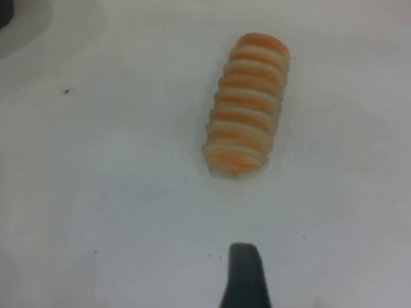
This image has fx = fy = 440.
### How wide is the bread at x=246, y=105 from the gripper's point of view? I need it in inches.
2.5 in

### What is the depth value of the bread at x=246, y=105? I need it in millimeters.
403 mm

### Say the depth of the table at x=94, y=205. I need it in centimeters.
42.9 cm

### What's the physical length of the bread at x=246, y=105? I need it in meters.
0.144 m

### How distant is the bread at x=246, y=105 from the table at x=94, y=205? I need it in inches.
6.9 in

